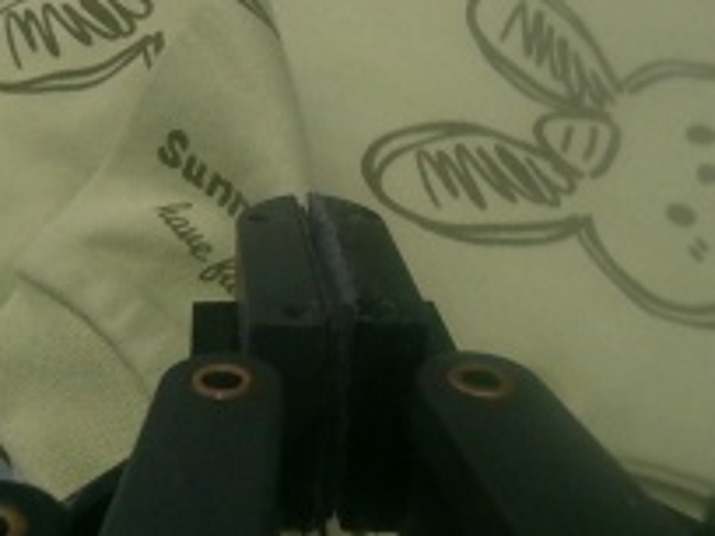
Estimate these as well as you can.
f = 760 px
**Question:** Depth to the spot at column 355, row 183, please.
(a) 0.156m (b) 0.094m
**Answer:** a

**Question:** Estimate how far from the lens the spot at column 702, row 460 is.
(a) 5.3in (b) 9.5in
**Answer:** a

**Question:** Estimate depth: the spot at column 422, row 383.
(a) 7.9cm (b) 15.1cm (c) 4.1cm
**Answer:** a

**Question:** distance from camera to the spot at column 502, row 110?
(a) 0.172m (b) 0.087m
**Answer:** a

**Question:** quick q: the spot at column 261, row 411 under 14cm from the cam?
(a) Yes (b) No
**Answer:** a

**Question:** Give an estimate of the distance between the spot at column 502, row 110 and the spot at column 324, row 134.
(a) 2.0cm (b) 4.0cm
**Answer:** b

